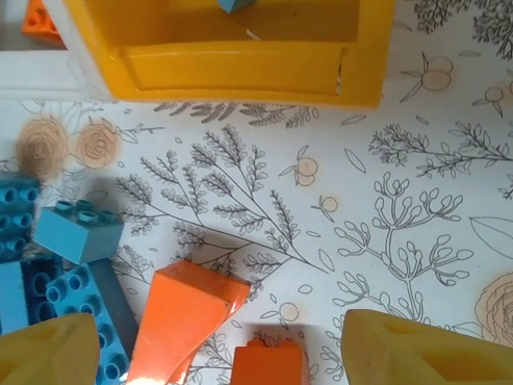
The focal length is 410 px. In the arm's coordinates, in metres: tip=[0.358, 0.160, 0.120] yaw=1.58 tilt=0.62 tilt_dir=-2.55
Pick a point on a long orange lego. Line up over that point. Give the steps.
Long orange lego: pixel (37, 24)
Where the gripper would land: (301, 263)
Offset right in the image ≈ -0.132 m
Offset up in the image ≈ 0.128 m
Image right, in the arm's axes = (cos(yaw), sin(yaw)) = (cos(1.58), sin(1.58)) = (-0.009, 1.000)
Image up, in the arm's axes = (-sin(yaw), cos(yaw)) = (-1.000, -0.009)
Move = offset right * image right + offset up * image up = -0.132 * (-0.009, 1.000) + 0.128 * (-1.000, -0.009) = (-0.127, -0.133) m
Goal = tip + move = (0.358, 0.160) + (-0.127, -0.133) = (0.231, 0.027) m
Distance to move = sqrt((-0.127)^2 + (-0.133)^2) = 0.184 m
Lined up to begin with (within 0.02 m)? 0.184 >= 0.02, so no
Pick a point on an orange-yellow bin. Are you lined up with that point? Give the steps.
Orange-yellow bin: pixel (310, 43)
Where the gripper would land: (301, 263)
Offset right in the image ≈ 0.015 m
Offset up in the image ≈ 0.087 m
Image right, in the arm's axes = (cos(yaw), sin(yaw)) = (cos(1.58), sin(1.58)) = (-0.009, 1.000)
Image up, in the arm's axes = (-sin(yaw), cos(yaw)) = (-1.000, -0.009)
Move = offset right * image right + offset up * image up = 0.015 * (-0.009, 1.000) + 0.087 * (-1.000, -0.009) = (-0.087, 0.014) m
Goal = tip + move = (0.358, 0.160) + (-0.087, 0.014) = (0.271, 0.174) m
Distance to move = sqrt((-0.087)^2 + 0.014^2) = 0.088 m
Lined up (within 0.02 m)? 0.088 >= 0.02, so no
